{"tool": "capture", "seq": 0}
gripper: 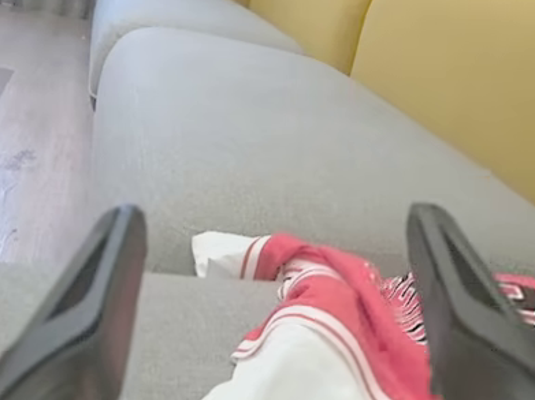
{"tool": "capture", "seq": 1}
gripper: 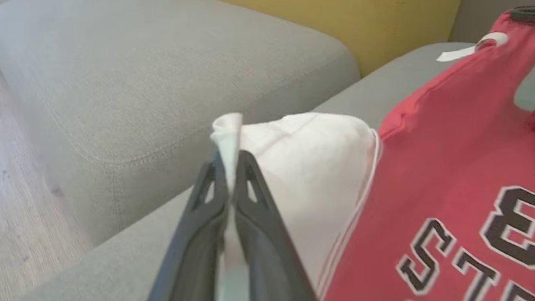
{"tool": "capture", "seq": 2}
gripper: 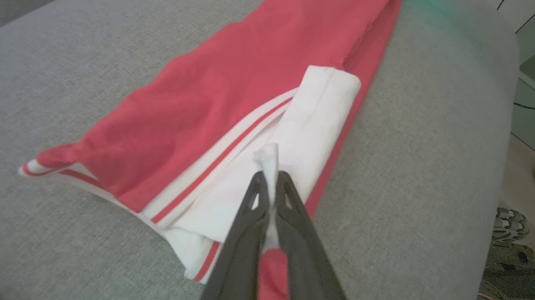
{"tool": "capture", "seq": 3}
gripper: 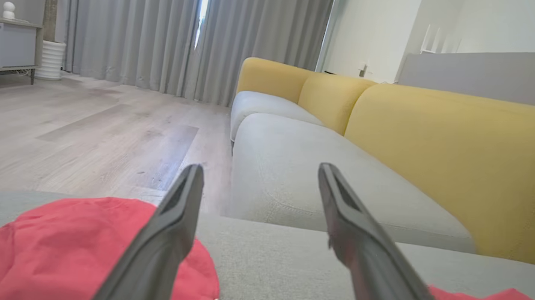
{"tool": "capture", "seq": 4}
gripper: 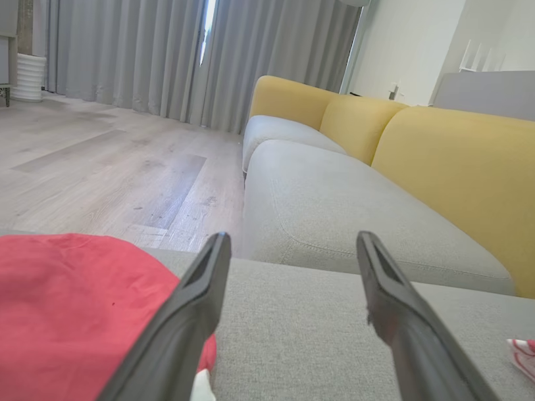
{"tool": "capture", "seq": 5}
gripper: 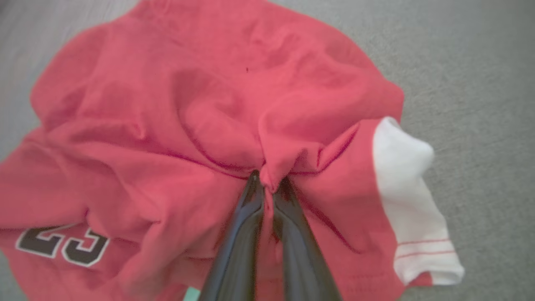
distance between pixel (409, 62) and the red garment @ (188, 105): 15 cm.
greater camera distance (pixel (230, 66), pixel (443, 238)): Pixel (230, 66).
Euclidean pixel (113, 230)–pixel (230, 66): 11 cm.
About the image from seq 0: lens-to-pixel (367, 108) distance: 114 cm.
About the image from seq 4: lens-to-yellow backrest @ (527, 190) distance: 72 cm.
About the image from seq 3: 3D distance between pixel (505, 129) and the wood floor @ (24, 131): 199 cm.
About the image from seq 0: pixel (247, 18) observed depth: 207 cm.
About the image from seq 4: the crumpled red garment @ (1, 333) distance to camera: 17 cm.
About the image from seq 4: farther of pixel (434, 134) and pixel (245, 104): Pixel (245, 104).
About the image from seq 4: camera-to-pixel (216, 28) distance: 326 cm.
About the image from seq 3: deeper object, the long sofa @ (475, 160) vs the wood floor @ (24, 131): The wood floor.
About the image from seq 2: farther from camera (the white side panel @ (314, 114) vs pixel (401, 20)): Pixel (401, 20).
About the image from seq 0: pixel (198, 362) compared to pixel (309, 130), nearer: Pixel (198, 362).
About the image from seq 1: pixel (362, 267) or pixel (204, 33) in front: Pixel (362, 267).
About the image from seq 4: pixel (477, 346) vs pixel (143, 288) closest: Pixel (143, 288).
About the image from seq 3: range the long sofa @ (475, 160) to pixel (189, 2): 334 cm.
